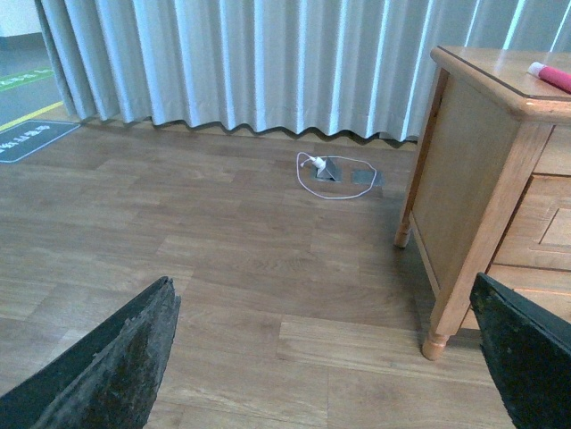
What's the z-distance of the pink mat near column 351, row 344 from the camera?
No pink mat visible
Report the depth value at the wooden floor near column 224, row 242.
102.3 cm
